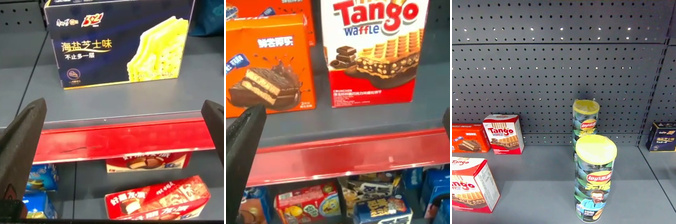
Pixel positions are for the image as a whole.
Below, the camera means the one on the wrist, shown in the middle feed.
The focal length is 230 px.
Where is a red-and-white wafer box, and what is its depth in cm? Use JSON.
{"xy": [374, 50], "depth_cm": 23.5}
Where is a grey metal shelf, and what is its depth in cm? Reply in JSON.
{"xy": [392, 155], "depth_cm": 25.0}
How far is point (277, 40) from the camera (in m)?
0.22
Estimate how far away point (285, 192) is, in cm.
57.6
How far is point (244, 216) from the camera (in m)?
0.58
